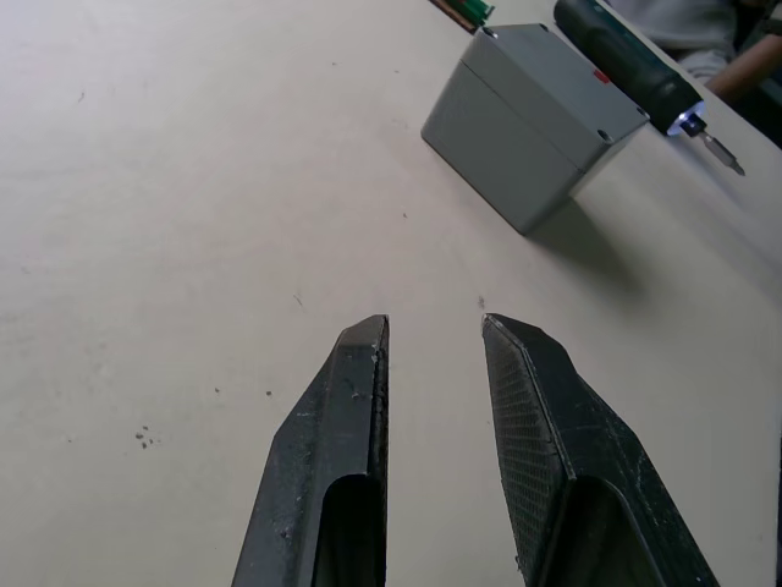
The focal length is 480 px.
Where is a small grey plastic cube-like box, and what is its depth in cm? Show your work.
Position in the image: (526, 119)
Edges: (463, 56), (584, 175)
Span in the image = √((584 - 463)² + (175 - 56)²) = 170 px
Actual span ≈ 7.5 cm
Distance from the camera = focal length · actual span / span in the image = 480 · 7.5 / 170 = 21.2 cm
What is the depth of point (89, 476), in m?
0.110
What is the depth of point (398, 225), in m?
0.204
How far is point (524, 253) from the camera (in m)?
0.230
